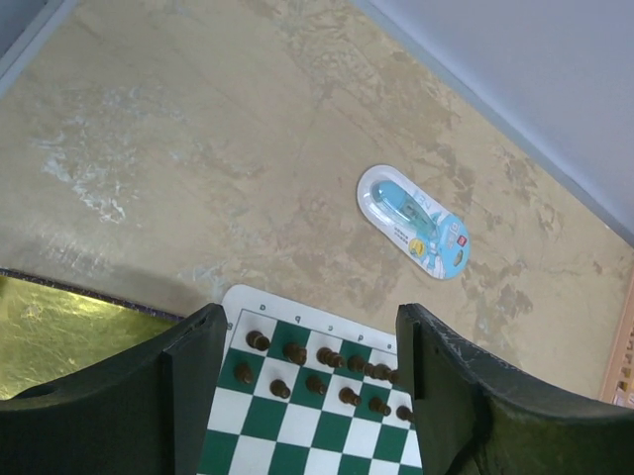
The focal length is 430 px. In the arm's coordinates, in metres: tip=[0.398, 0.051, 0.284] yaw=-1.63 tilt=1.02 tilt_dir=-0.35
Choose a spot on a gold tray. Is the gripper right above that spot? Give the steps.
Gold tray: at (31, 329)
Going straight down, the gripper lands at: (203, 300)
Gap right in the image ≈ -0.129 m
Gap up in the image ≈ -0.022 m
Image right, in the arm's axes = (cos(yaw), sin(yaw)) = (cos(-1.63), sin(-1.63)) = (-0.059, -0.998)
Image up, in the arm's axes = (-sin(yaw), cos(yaw)) = (0.998, -0.059)
Move = gap right · image right + gap up · image up = -0.129 · (-0.059, -0.998) + (-0.022) · (0.998, -0.059) = (-0.014, 0.130) m
Goal = tip + move = (0.398, 0.051) + (-0.014, 0.130) = (0.384, 0.181) m
Length of the move = √((-0.014)² + 0.130²) = 0.131 m
Lined up (within 0.02 m)? 0.131 ≥ 0.02, so no
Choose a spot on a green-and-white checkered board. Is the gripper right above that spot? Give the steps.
Green-and-white checkered board: at (302, 434)
Going straight down, the gripper lands at: (203, 300)
Gap right in the image ≈ 0.099 m
Gap up in the image ≈ -0.131 m
Image right, in the arm's axes = (cos(yaw), sin(yaw)) = (cos(-1.63), sin(-1.63)) = (-0.059, -0.998)
Image up, in the arm's axes = (-sin(yaw), cos(yaw)) = (0.998, -0.059)
Move = gap right · image right + gap up · image up = 0.099 · (-0.059, -0.998) + (-0.131) · (0.998, -0.059) = (-0.137, -0.091) m
Goal = tip + move = (0.398, 0.051) + (-0.137, -0.091) = (0.261, -0.040) m
Length of the move = √((-0.137)² + (-0.091)²) = 0.164 m
Lined up (within 0.02 m)? 0.164 ≥ 0.02, so no
